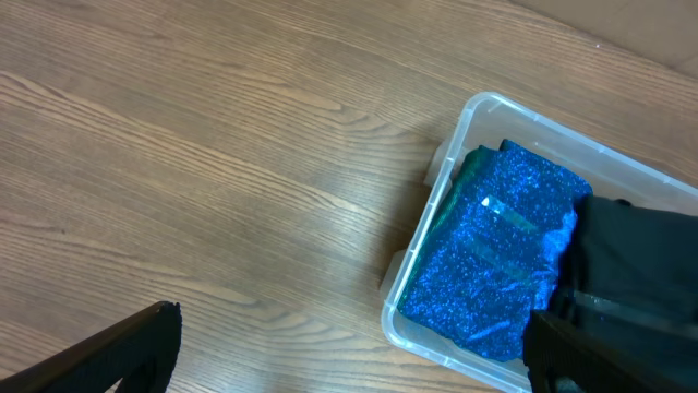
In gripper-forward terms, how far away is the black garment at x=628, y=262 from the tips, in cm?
22.4 centimetres
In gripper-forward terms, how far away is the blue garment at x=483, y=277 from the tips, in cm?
21.9 centimetres
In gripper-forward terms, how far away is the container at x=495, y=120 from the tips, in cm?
32.2 centimetres
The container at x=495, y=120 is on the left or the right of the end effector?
right
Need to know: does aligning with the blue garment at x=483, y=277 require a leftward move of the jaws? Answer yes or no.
no
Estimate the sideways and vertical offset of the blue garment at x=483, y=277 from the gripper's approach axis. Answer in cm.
13.5 centimetres to the right and 16.1 centimetres down
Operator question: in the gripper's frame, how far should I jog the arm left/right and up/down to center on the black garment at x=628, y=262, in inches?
11.2 inches to the right and 5.8 inches down
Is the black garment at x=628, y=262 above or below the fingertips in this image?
above
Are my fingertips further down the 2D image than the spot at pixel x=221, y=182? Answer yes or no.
yes
